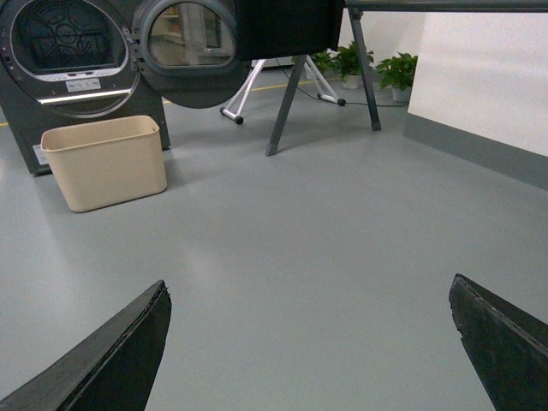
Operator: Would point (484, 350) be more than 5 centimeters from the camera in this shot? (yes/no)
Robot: Yes.
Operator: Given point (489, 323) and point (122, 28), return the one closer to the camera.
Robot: Out of point (489, 323) and point (122, 28), closest to the camera is point (489, 323).
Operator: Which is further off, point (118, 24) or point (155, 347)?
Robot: Seen from the camera, of point (118, 24) and point (155, 347) the further one is point (118, 24).
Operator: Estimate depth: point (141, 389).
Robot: Relative to the camera, point (141, 389) sits at a depth of 8.3 centimeters.
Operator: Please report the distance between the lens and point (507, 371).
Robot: By my estimate, point (507, 371) is 7.8 centimeters from the camera.
